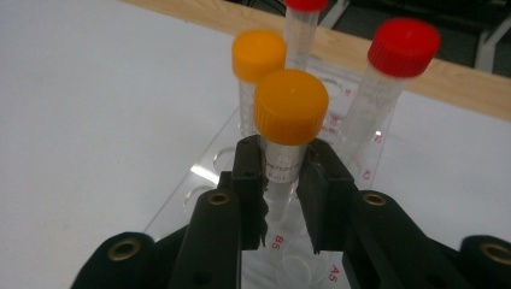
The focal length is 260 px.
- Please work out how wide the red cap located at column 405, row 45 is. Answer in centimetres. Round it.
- approximately 2 centimetres
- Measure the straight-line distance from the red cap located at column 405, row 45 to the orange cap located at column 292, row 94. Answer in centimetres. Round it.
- approximately 6 centimetres
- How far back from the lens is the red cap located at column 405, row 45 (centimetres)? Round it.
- approximately 9 centimetres
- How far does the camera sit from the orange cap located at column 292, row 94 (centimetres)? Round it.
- approximately 6 centimetres
